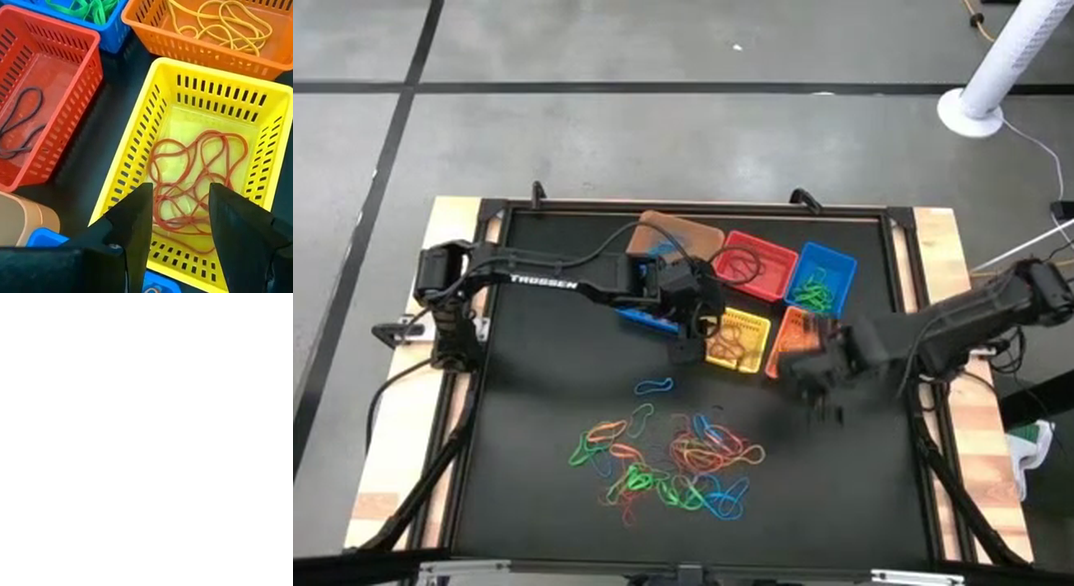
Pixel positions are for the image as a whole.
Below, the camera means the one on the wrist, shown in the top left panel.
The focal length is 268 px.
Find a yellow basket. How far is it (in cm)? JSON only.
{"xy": [267, 128], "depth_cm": 21.9}
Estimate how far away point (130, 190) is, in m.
0.228
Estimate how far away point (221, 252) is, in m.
0.089
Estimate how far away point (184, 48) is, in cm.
23.2
